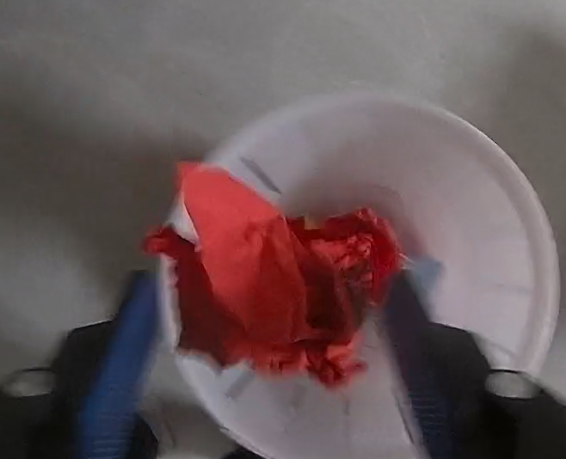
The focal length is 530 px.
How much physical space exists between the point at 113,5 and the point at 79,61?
12.5cm

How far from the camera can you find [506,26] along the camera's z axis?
846mm

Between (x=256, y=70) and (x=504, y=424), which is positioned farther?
(x=256, y=70)

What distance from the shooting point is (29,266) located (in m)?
0.890

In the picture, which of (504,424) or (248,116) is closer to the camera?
(504,424)

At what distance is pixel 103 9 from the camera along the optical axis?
0.903 meters

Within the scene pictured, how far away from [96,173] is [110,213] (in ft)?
0.250

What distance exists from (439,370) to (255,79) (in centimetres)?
83.3

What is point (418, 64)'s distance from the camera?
0.855 meters

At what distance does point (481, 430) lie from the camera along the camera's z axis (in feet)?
0.261

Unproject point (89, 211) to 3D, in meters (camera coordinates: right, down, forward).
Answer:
(-0.336, -0.026, 0.885)

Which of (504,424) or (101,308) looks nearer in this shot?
(504,424)

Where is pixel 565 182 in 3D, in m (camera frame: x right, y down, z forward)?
(0.489, -0.067, 0.828)

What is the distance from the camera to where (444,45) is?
853 mm

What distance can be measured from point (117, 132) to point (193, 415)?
1.655 feet

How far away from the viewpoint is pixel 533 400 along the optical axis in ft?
0.265

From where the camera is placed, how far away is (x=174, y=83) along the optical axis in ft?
2.901
